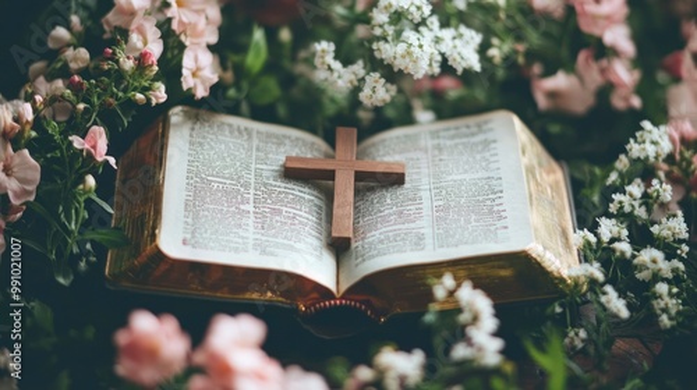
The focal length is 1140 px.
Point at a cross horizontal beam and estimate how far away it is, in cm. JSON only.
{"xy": [345, 165], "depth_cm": 77.1}
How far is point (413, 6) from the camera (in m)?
0.760
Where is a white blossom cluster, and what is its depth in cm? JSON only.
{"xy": [473, 323], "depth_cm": 63.9}
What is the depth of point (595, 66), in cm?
83.7
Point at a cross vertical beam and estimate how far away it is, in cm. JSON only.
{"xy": [343, 180], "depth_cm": 76.4}
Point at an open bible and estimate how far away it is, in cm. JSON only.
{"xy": [282, 220], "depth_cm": 73.4}
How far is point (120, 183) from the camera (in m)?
0.773
